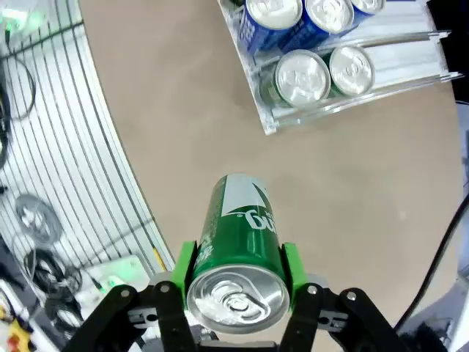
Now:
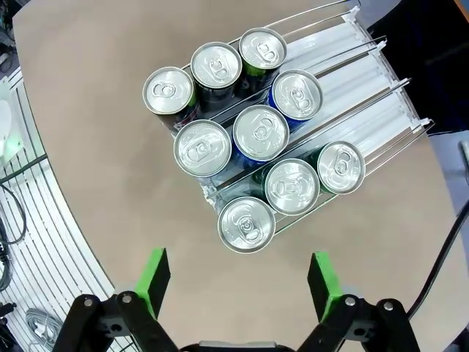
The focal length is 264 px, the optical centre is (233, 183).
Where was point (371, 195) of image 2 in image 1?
[396, 120]
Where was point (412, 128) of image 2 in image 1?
[440, 76]
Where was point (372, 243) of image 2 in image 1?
[388, 167]
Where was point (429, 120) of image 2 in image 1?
[458, 74]
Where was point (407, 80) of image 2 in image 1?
[446, 33]
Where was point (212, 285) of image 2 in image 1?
[231, 168]
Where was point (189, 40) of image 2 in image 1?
out of view
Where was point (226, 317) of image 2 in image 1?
hidden
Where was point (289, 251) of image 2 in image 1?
[313, 149]
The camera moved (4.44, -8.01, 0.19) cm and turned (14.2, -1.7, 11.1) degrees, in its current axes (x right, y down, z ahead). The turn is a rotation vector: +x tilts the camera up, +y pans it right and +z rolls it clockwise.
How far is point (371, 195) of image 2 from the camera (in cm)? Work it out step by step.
Same point in image 1: (396, 120)
Lens distortion: too large to triangulate
Estimated depth ≈ 38.0 cm
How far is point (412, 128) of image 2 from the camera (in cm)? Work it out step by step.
Same point in image 1: (440, 76)
Lens distortion: too large to triangulate
Estimated depth ≈ 38.1 cm
